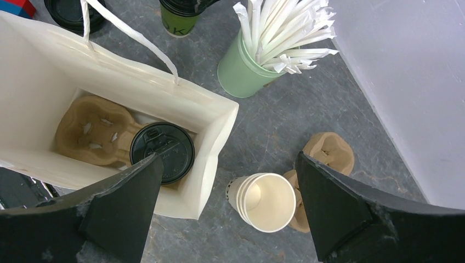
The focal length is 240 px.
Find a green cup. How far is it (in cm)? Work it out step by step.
Pixel: (243, 76)
Endpoints: (225, 54), (262, 87)
Apparent size = √((262 − 225)² + (87 − 54)²) = 50 px
True size ≈ 9.4 cm
Depth = focal length × true size ÷ apparent size = 240 × 9.4 ÷ 50 = 45.1 cm
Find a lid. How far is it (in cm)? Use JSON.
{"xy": [162, 138], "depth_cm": 33.1}
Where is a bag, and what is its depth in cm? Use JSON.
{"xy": [58, 68], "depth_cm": 29.8}
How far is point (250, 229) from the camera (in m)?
0.499
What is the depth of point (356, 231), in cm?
7.9
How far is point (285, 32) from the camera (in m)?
0.360
